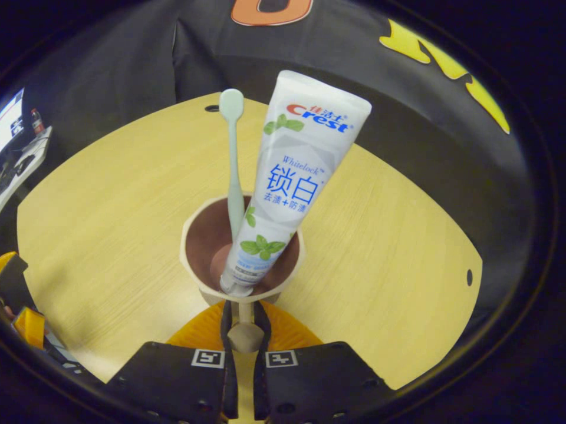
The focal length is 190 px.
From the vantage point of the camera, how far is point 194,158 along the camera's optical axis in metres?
0.316

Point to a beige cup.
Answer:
(210,247)

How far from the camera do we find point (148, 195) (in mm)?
246

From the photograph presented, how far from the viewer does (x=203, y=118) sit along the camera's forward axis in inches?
16.62

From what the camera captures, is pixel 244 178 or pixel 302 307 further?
pixel 244 178

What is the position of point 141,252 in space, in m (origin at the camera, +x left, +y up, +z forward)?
(0.181, -0.061, 0.191)

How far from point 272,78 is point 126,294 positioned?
616 millimetres

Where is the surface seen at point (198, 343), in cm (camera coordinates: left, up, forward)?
(3.9, -7.6, 6.6)

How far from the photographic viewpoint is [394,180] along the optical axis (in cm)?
41.3

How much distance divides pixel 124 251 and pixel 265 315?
0.714 feet

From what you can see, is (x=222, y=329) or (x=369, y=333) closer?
(x=222, y=329)

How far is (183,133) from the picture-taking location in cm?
36.2

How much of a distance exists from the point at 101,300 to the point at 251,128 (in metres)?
0.494

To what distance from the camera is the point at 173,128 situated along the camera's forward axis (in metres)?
0.372

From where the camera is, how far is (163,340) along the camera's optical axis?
0.133m

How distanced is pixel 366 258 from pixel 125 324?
0.346 metres

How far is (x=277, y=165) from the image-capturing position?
0.084 meters

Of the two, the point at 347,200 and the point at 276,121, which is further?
the point at 347,200
